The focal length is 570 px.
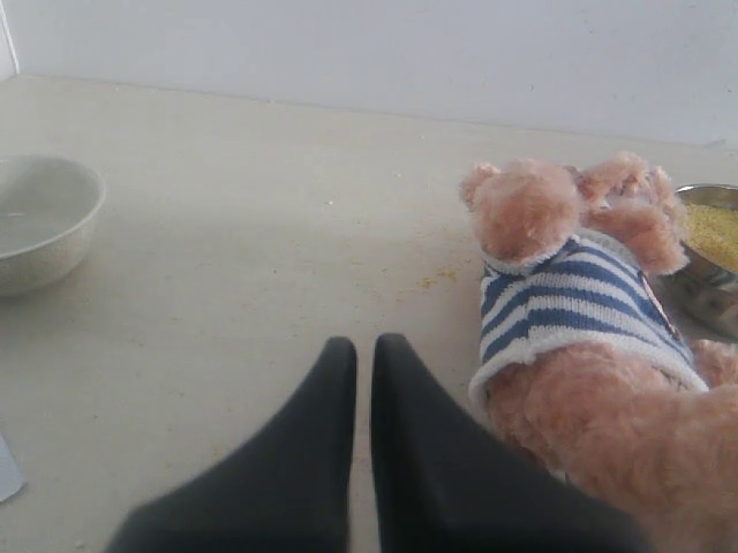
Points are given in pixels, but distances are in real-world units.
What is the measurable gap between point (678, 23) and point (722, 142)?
0.167 metres

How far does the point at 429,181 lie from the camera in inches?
22.56

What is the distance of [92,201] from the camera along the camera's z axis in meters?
0.413

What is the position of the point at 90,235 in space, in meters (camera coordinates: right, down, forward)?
(-0.192, -0.011, 0.398)

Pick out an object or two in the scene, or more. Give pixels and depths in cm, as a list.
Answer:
- pale empty bowl (39, 220): 44.6 cm

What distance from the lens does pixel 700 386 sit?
10.76 inches

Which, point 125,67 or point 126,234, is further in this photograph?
point 125,67

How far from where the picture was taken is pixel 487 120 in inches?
27.84

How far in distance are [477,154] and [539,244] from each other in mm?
385

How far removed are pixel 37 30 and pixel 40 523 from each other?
63.8 cm

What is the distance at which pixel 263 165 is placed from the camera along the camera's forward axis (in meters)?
0.573

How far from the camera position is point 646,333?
272 mm

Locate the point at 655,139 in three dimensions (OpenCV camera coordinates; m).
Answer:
(0.353, -0.136, 0.701)

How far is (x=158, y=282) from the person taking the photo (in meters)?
0.409

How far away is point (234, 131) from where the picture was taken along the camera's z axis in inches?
24.91

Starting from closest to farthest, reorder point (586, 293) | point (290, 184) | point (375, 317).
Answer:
point (586, 293), point (375, 317), point (290, 184)

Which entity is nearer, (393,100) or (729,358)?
(729,358)

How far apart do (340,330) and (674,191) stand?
238 millimetres
